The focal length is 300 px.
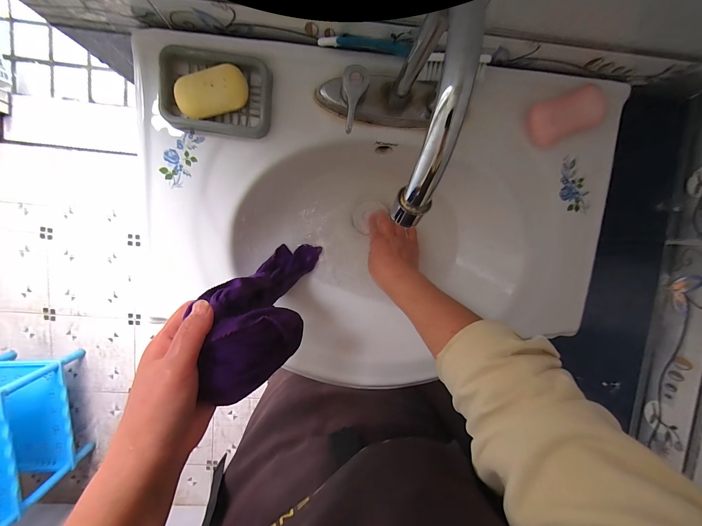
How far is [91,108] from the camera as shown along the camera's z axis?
1.025 m

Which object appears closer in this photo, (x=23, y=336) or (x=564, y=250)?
(x=564, y=250)

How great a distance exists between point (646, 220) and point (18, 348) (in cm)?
180.9

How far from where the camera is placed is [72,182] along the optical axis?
3.345ft

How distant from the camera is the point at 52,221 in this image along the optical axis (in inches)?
40.75

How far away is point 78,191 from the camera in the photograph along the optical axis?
1.036m

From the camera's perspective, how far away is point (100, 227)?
108.4 centimetres

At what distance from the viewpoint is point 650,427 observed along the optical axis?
0.424 m

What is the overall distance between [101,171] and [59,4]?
3.066 feet

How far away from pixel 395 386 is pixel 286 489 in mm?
171

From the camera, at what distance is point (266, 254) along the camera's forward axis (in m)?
0.424

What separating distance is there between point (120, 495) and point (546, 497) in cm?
25.6

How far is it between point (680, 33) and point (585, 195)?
0.263m

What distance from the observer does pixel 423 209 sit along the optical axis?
191mm

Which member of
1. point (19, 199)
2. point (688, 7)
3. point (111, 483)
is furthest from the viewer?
point (19, 199)

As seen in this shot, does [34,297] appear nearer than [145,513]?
No

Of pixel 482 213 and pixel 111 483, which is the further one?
pixel 482 213

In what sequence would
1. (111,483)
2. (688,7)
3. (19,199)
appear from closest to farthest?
1. (111,483)
2. (688,7)
3. (19,199)

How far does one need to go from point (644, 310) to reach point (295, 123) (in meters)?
0.568

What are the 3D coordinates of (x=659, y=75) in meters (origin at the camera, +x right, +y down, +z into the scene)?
(0.367, -0.223, 0.351)

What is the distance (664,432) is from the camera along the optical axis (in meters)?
0.406

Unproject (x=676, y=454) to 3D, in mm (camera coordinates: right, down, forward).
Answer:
(431, 253, 391)

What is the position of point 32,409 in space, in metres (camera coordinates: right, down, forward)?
(-1.022, 0.470, 0.949)
